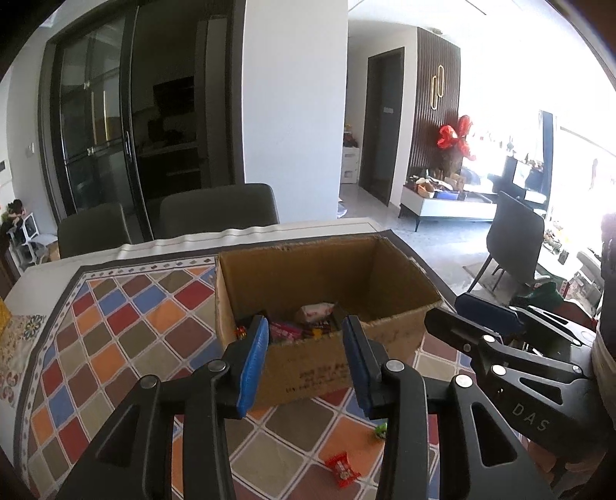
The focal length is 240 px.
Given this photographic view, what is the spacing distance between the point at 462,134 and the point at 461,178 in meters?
0.54

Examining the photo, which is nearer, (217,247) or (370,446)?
(370,446)

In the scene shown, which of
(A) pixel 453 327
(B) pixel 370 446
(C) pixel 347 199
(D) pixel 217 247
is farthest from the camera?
(C) pixel 347 199

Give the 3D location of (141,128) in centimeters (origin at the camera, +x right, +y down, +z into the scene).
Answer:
(-231.1, -188.6, 234.9)

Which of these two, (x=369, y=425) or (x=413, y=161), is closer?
(x=369, y=425)

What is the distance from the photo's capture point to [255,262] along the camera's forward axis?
298mm

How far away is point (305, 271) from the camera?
1.079 feet

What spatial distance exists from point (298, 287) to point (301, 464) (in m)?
0.24

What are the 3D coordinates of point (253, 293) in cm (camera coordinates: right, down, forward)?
(-7.3, 4.5, 32.7)

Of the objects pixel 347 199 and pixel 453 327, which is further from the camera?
pixel 347 199

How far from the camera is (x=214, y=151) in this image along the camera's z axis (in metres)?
1.32

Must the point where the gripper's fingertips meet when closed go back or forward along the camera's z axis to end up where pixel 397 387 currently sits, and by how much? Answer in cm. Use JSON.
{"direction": "back", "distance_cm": 6.4}

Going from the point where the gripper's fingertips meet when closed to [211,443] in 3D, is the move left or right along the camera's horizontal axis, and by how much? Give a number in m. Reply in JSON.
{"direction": "left", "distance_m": 0.024}

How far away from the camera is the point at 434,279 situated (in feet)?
1.58

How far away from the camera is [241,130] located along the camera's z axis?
1.12m

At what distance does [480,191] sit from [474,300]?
3456 millimetres

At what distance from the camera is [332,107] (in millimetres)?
1166

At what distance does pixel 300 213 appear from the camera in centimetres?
152.0

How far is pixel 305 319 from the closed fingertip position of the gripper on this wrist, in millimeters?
218

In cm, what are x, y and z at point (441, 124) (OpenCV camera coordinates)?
(151.2, -152.4, 198.1)

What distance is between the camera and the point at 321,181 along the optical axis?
1431 millimetres

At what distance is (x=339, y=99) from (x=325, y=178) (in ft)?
1.69

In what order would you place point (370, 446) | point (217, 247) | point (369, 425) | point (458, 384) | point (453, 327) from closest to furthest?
point (458, 384), point (453, 327), point (370, 446), point (369, 425), point (217, 247)

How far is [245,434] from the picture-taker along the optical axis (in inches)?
9.04

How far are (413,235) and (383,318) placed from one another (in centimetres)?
213.0

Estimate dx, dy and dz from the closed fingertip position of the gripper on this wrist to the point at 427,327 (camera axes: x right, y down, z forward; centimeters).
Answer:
(7.7, 0.7, 0.0)

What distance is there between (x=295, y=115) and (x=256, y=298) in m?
1.20
